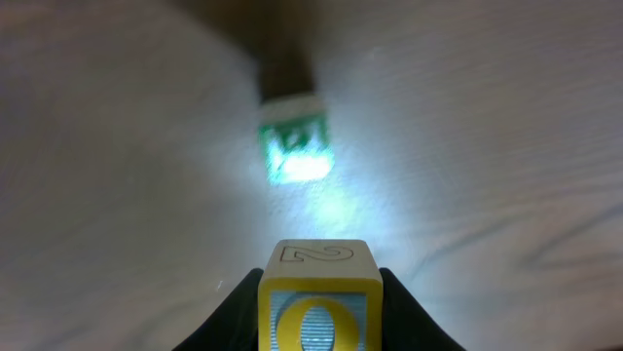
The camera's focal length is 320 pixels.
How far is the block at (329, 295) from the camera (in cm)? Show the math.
Physical span: about 2.8 cm
Edge pixels: (258, 295), (382, 295)
Span in pixels = 382 - 258 = 124 px
Depth = focal length * physical span / span in pixels = 320 * 2.8 / 124 = 7.2 cm
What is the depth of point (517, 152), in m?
0.184
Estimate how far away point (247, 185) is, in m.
0.181
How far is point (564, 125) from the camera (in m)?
0.178
